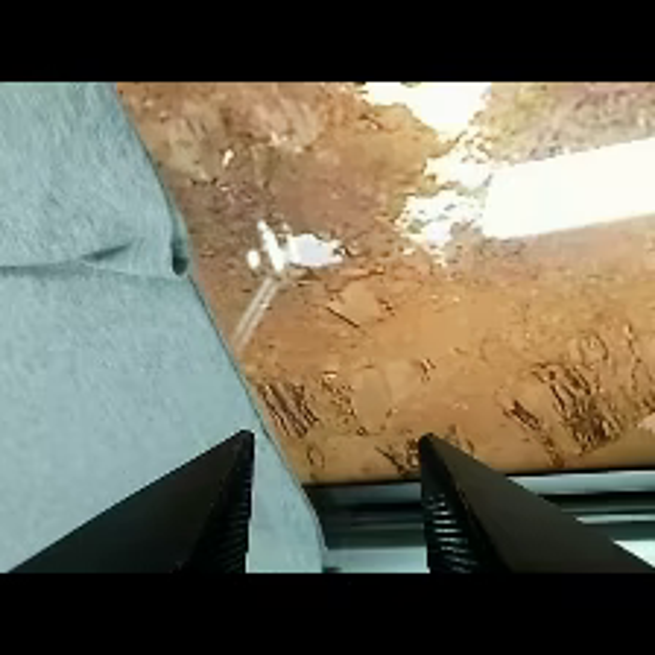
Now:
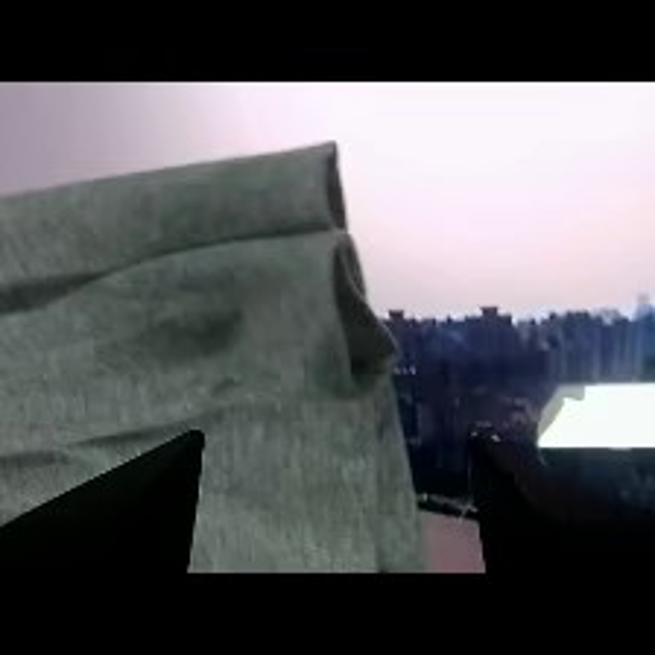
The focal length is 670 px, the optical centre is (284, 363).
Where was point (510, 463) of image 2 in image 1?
on the gripper
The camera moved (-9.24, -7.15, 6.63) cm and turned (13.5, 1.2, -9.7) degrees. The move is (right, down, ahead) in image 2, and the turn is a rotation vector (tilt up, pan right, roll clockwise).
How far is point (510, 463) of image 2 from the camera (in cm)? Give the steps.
Same point in image 1: it moves with the camera, so can't triangulate
Depth by eye ≈ 15.3 cm
